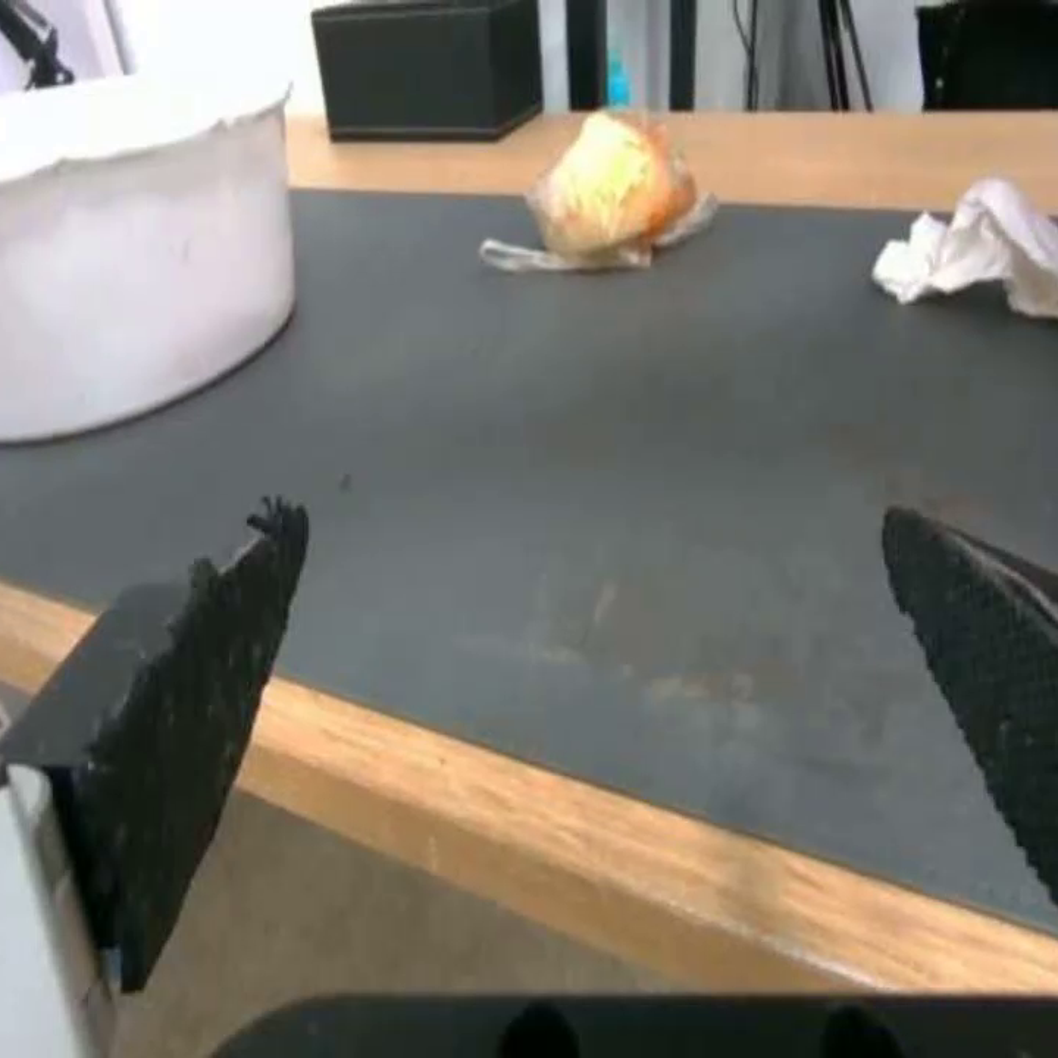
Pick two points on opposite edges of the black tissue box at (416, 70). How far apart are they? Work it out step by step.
Actual size: about 22.7 cm
Edges: (319, 70), (541, 70)
Apparent size = 541 - 319 = 222 px
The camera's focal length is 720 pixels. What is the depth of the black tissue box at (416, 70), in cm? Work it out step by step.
Depth = focal length * actual size / apparent size = 720 * 22.7 / 222 = 73.6 cm
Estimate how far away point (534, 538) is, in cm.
25.4
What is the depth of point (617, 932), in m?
0.171
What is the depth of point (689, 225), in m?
0.440
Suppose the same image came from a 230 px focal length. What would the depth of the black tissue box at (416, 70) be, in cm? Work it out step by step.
Depth = focal length * actual size / apparent size = 230 * 22.7 / 222 = 23.5 cm
